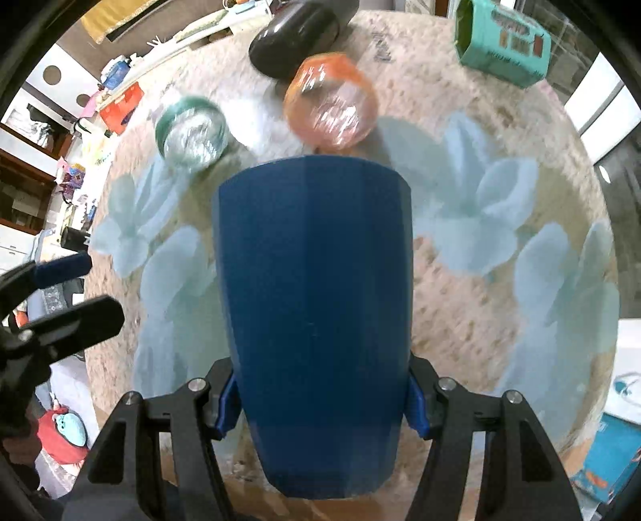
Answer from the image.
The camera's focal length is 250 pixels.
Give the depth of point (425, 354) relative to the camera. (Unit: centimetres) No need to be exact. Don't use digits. Fourteen centimetres.
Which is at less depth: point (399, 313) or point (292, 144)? Point (399, 313).
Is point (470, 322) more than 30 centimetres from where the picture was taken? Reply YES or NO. NO.
